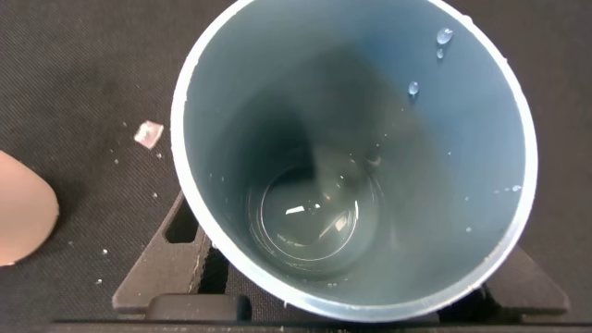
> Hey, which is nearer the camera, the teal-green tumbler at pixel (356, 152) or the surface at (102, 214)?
teal-green tumbler at pixel (356, 152)
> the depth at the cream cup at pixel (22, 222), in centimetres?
15.2
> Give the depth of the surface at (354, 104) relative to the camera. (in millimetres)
113
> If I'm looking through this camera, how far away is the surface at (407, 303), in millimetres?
50
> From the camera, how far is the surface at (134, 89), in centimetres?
20.7
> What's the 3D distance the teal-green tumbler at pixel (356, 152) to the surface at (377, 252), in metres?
0.044
